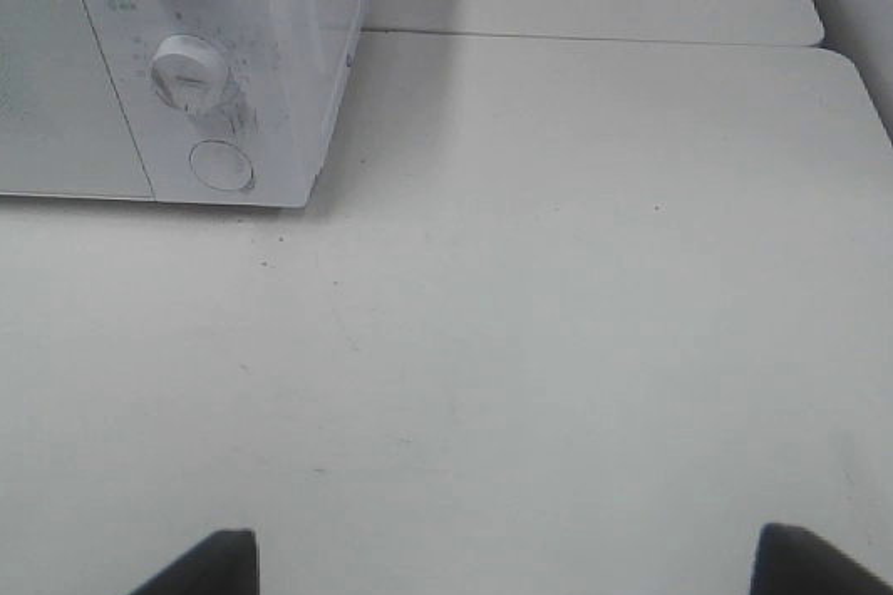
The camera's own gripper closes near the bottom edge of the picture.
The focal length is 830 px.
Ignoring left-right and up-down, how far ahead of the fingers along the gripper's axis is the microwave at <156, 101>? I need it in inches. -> 15.2 in
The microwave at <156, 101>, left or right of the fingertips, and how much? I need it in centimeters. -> Left by 18.3 cm
